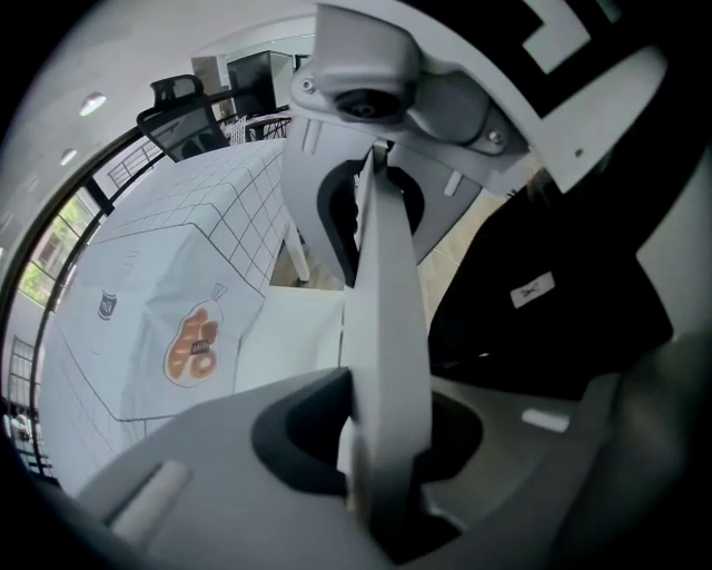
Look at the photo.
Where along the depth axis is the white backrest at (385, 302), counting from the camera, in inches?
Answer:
2.8 inches.
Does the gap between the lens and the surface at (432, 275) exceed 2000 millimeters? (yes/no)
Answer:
No.
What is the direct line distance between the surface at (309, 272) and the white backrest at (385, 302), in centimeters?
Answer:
99.1 centimeters.
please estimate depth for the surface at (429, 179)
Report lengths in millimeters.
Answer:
66 millimeters.
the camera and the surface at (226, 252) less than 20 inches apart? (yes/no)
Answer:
Yes.
